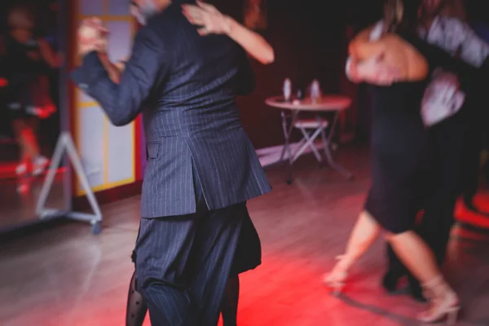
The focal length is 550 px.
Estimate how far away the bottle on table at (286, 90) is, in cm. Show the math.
Endpoints: (287, 77), (287, 101)
Physical size ≈ 24.8 cm
Apparent size = 101 - 77 = 24 px
Distance from the camera = focal length · physical size / apparent size = 550 · 24.8 / 24 = 568.3 cm
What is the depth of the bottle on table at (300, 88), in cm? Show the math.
Endpoints: (301, 75), (300, 99)
Physical size ≈ 25.4 cm
Apparent size = √((301 - 300)² + (99 - 75)²) = 24 px
Distance from the camera = focal length · physical size / apparent size = 550 · 25.4 / 24 = 582.1 cm
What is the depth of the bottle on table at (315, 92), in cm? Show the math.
Endpoints: (315, 78), (316, 102)
Physical size ≈ 24.9 cm
Apparent size = √((316 - 315)² + (102 - 78)²) = 24 px
Distance from the camera = focal length · physical size / apparent size = 550 · 24.9 / 24 = 570.6 cm
